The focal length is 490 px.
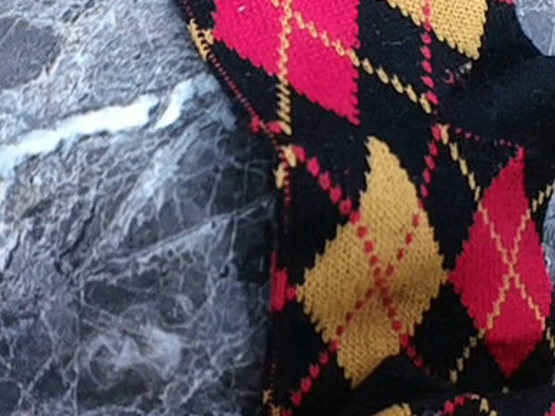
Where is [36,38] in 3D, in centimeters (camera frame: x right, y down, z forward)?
(-5.2, -3.5, 9.2)

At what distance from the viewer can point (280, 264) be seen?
0.318 feet

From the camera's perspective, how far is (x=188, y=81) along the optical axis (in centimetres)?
9.9

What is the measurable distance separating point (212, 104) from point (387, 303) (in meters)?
0.055

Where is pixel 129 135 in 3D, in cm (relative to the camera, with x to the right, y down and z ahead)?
(-3.0, -1.4, 9.6)

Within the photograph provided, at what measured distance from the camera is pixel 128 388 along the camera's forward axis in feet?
0.311

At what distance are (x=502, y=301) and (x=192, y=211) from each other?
73 mm

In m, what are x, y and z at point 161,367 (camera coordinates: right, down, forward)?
(-0.024, 0.033, 0.097)

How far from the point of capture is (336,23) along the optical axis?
10.1cm

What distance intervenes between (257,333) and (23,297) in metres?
0.049

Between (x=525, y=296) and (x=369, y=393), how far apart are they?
0.045 metres

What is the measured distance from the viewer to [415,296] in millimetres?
102

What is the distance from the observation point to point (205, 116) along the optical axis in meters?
0.100

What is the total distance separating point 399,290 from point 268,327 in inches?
1.12

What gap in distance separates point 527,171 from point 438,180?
0.089 feet

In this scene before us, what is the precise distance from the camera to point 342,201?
0.096 m

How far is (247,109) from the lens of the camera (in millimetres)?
102

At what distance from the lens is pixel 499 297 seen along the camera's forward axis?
106 millimetres
